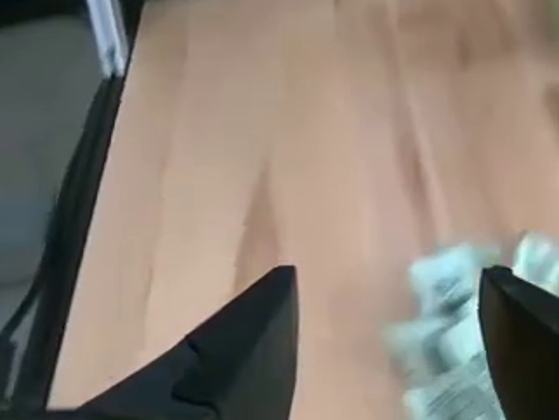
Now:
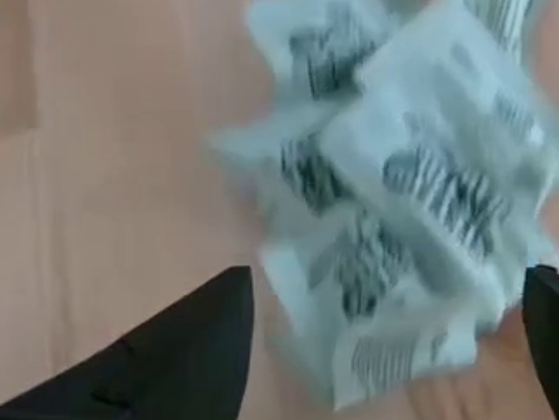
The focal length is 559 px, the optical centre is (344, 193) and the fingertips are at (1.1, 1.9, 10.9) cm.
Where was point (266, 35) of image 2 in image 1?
[420, 282]
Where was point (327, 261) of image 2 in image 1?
[438, 402]
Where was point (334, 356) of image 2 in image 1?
out of view
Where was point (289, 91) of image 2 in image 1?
[432, 317]
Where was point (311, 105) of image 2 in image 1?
[439, 319]
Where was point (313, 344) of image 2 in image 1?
out of view
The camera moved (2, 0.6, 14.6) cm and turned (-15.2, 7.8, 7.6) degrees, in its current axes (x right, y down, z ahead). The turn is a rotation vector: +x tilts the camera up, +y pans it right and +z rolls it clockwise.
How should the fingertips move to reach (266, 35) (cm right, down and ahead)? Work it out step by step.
Match in image 1: (420, 282)
Lens distortion: small
With the camera's turn undone = (420, 282) rotated by (15.2, -7.8, -7.6) degrees = (344, 127)
Disparity in y = 127 − 35 = 92 px
Pixels from centre = 127 − 193 = -66 px
Depth = (focal length × move down − pixels from centre × move ahead) ÷ disparity = (559 × 0.6 − (-66) × 14.6) ÷ 92 = (335.4 − (-963.6)) ÷ 92 = 1299 ÷ 92 = 14.1 cm
Right of the camera = (x − centre x) × depth ÷ focal length = (266 − 344) × 14.1 ÷ 559 = -2.0 cm
Down from the camera = (y − centre y) × depth ÷ focal length = (35 − 193) × 14.1 ÷ 559 = -4.0 cm
From the fingertips = (right, down, depth) − fingertips = (-2.0, -4.0, 14.1) − (1.1, 1.9, 10.9) = (-3.1, -5.9, 3.2) cm
Is that point where the fingertips would close? no
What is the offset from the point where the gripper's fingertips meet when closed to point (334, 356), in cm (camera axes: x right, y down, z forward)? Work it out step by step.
Match in image 1: out of view, so can't triangulate
Depth by eye ≈ 12.7 cm
Right of the camera = (x − centre x) × depth ÷ focal length = (334 − 344) × 12.7 ÷ 559 = -0.2 cm
Down from the camera = (y − centre y) × depth ÷ focal length = (356 − 193) × 12.7 ÷ 559 = 3.7 cm
From the fingertips = (right, down, depth) − fingertips = (-0.2, 3.7, 12.7) − (1.1, 1.9, 10.9) = (-1.3, 1.8, 1.8) cm
Is that point where the fingertips would close? no
